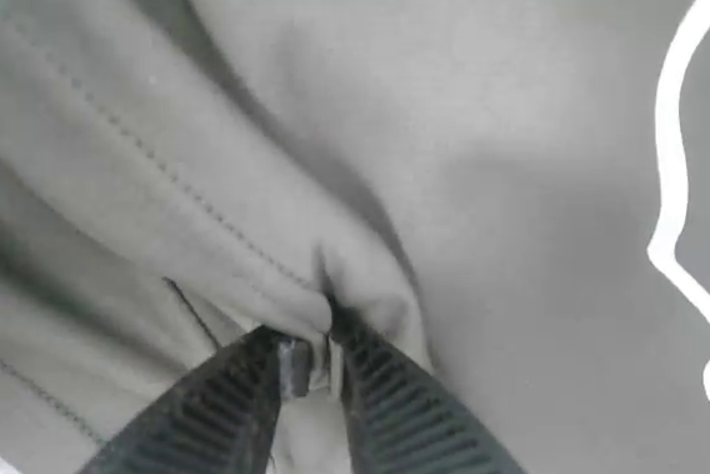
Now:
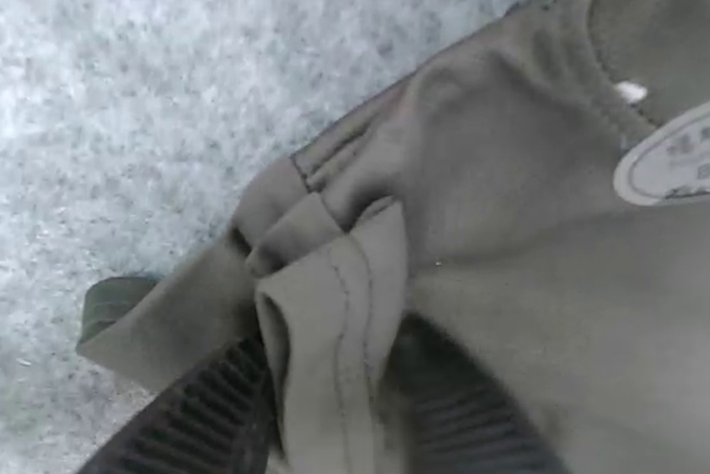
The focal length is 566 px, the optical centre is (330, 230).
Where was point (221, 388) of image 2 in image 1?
on the gripper
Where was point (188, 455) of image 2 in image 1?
on the gripper
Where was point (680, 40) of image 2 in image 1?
out of view
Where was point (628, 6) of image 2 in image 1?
out of view
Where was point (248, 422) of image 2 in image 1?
on the gripper
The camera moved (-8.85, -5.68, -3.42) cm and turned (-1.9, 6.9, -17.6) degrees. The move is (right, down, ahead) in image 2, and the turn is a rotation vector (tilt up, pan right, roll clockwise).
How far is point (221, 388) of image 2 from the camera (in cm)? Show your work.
Same point in image 1: it moves with the camera, so can't triangulate
Depth by eye ~ 10.4 cm
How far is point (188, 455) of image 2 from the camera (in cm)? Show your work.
Same point in image 1: it moves with the camera, so can't triangulate
Depth by eye ~ 8.8 cm
